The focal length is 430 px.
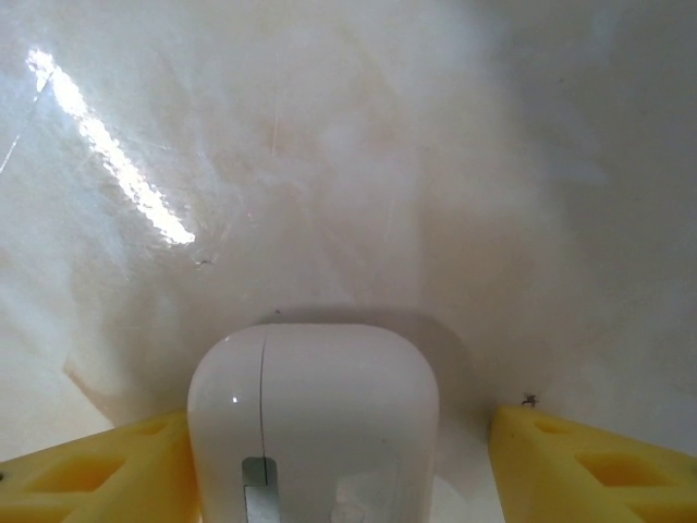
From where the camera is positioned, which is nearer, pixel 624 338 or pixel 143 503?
pixel 143 503

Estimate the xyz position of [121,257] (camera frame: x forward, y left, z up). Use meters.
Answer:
(0.079, 0.042, 0.002)

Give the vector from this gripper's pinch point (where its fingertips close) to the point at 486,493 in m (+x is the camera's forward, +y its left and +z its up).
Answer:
(0.006, -0.032, -0.018)

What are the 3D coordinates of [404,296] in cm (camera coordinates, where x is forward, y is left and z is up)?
(8.3, -1.1, -0.6)

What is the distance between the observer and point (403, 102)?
0.235ft

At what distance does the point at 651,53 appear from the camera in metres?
0.07

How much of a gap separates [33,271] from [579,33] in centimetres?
10.5

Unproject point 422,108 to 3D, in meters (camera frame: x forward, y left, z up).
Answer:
(0.072, -0.012, 0.027)

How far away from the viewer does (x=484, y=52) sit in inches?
2.74

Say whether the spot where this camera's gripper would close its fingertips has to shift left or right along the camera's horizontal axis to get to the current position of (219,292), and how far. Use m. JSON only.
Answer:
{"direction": "left", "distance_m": 0.025}

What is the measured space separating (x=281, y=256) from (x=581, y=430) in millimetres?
63

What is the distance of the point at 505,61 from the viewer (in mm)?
70

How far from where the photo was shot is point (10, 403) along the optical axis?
0.09 metres

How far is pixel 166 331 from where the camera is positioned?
8.5 cm

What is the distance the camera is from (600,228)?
3.13 inches

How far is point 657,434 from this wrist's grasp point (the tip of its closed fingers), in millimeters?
69

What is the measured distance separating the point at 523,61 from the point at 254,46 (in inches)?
1.73

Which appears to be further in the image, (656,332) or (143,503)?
(656,332)

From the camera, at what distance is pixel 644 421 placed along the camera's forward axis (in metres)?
0.09

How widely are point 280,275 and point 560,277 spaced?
0.177ft

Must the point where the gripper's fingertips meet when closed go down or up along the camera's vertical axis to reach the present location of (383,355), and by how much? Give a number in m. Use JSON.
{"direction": "up", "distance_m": 0.020}

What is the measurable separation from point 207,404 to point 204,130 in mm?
46

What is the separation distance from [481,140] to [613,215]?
0.096 ft

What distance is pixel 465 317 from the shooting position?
85 millimetres
